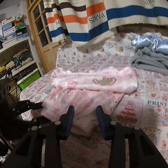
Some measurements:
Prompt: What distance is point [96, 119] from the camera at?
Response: roughly 11.8 cm

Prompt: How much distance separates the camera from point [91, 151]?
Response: roughly 8.8 cm

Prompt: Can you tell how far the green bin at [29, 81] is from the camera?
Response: roughly 106.8 cm

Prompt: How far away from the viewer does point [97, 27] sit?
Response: roughly 38.6 cm

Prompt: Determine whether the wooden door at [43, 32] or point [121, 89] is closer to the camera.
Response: point [121, 89]

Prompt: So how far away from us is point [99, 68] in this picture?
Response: roughly 32.6 cm

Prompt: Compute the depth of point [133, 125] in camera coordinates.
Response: roughly 9.9 cm

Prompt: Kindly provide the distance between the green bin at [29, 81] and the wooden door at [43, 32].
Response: roughly 81.6 cm

